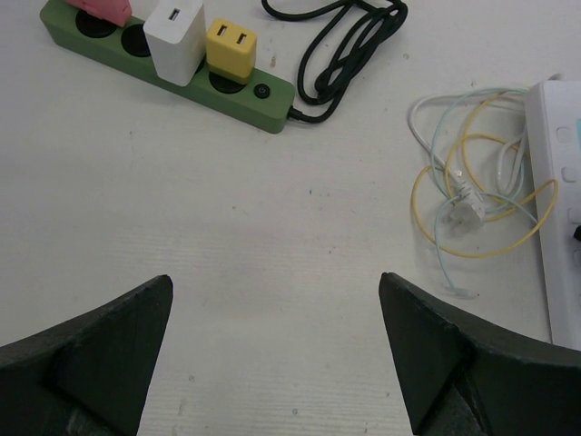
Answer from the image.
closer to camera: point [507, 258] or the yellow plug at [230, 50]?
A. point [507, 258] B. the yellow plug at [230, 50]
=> B.
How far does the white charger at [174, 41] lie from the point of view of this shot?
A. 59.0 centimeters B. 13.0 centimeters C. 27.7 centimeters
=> C.
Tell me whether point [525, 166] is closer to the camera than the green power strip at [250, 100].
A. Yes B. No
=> B.
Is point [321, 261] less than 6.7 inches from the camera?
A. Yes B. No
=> B.
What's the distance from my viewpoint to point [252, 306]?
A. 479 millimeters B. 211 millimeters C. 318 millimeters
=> C.
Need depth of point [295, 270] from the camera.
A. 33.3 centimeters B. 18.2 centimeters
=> A.
